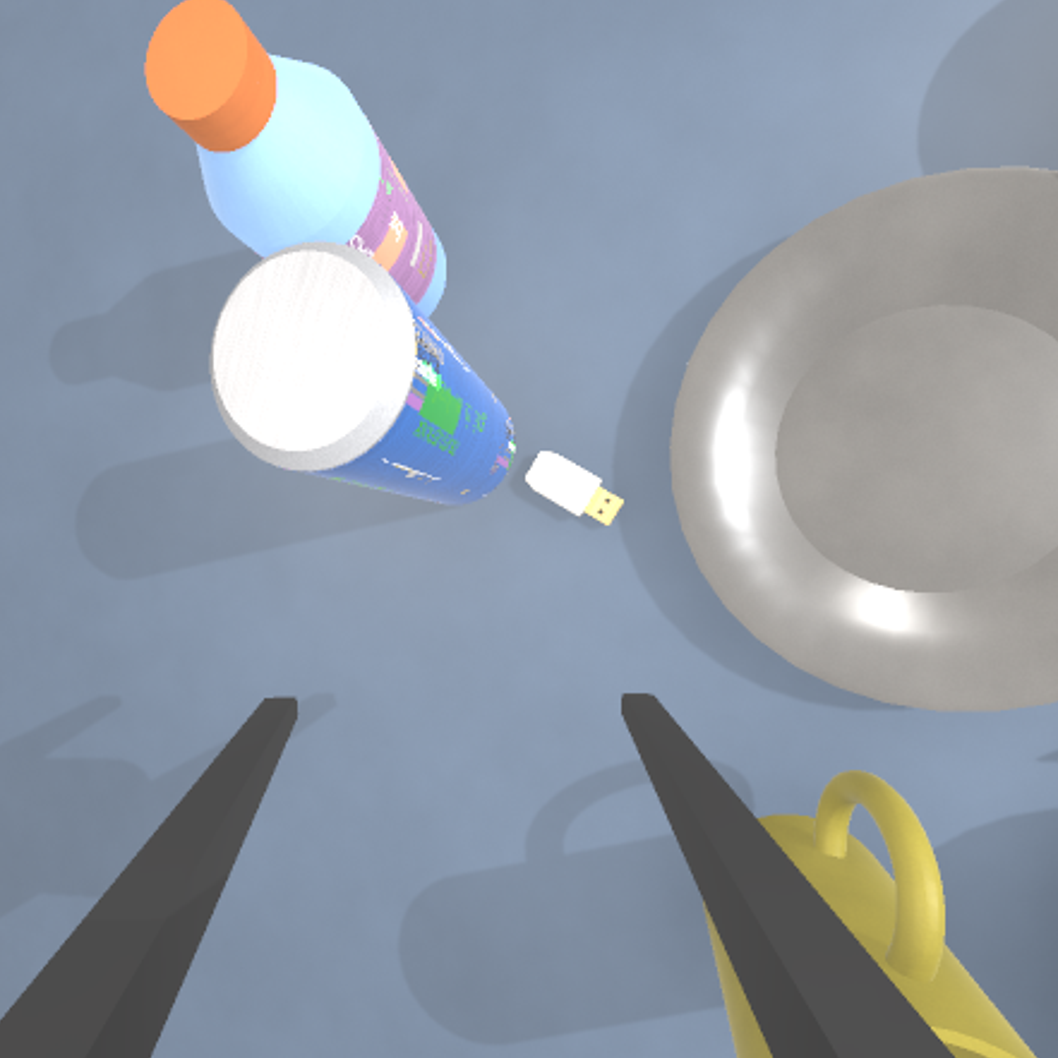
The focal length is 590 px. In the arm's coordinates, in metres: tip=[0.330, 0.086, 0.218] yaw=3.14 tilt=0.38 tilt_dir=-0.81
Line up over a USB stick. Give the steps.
USB stick: pixel (572, 488)
Spot straight below the gripper: (533, 632)
Gap right in the image ≈ 0.018 m
Gap up in the image ≈ 0.061 m
Image right, in the arm's axes = (cos(yaw), sin(yaw)) = (cos(3.14), sin(3.14)) = (-1.000, 0.002)
Image up, in the arm's axes = (-sin(yaw), cos(yaw)) = (-0.002, -1.000)
Move = gap right · image right + gap up · image up = 0.018 · (-1.000, 0.002) + 0.061 · (-0.002, -1.000) = (-0.018, -0.061) m
Goal = tip + move = (0.330, 0.086) + (-0.018, -0.061) = (0.312, 0.025) m
Length of the move = √((-0.018)² + (-0.061)²) = 0.064 m
Lined up before the move (within 0.02 m)? 0.064 ≥ 0.02, so no
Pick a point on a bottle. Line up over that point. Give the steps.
Bottle: pixel (286, 147)
Spot straight below the gripper: (533, 632)
Gap right in the image ≈ -0.053 m
Gap up in the image ≈ 0.149 m
Image right, in the arm's axes = (cos(yaw), sin(yaw)) = (cos(3.14), sin(3.14)) = (-1.000, 0.002)
Image up, in the arm's axes = (-sin(yaw), cos(yaw)) = (-0.002, -1.000)
Move = gap right · image right + gap up · image up = -0.053 · (-1.000, 0.002) + 0.149 · (-0.002, -1.000) = (0.053, -0.149) m
Goal = tip + move = (0.330, 0.086) + (0.053, -0.149) = (0.383, -0.063) m
Length of the move = √(0.053² + (-0.149)²) = 0.158 m
Lined up before the move (within 0.02 m)? 0.158 ≥ 0.02, so no
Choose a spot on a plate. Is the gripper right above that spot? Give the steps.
Plate: pixel (972, 440)
Spot straight below the gripper: (533, 632)
Gap right in the image ≈ 0.161 m
Gap up in the image ≈ 0.074 m
Image right, in the arm's axes = (cos(yaw), sin(yaw)) = (cos(3.14), sin(3.14)) = (-1.000, 0.002)
Image up, in the arm's axes = (-sin(yaw), cos(yaw)) = (-0.002, -1.000)
Move = gap right · image right + gap up · image up = 0.161 · (-1.000, 0.002) + 0.074 · (-0.002, -1.000) = (-0.161, -0.074) m
Goal = tip + move = (0.330, 0.086) + (-0.161, -0.074) = (0.169, 0.012) m
Length of the move = √((-0.161)² + (-0.074)²) = 0.177 m
Lined up (within 0.02 m)? 0.177 ≥ 0.02, so no
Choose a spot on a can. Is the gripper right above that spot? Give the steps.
Can: pixel (353, 380)
Spot straight below the gripper: (533, 632)
Gap right in the image ≈ -0.020 m
Gap up in the image ≈ 0.075 m
Image right, in the arm's axes = (cos(yaw), sin(yaw)) = (cos(3.14), sin(3.14)) = (-1.000, 0.002)
Image up, in the arm's axes = (-sin(yaw), cos(yaw)) = (-0.002, -1.000)
Move = gap right · image right + gap up · image up = -0.020 · (-1.000, 0.002) + 0.075 · (-0.002, -1.000) = (0.020, -0.075) m
Goal = tip + move = (0.330, 0.086) + (0.020, -0.075) = (0.350, 0.011) m
Length of the move = √(0.020² + (-0.075)²) = 0.078 m
Lined up (within 0.02 m)? 0.078 ≥ 0.02, so no
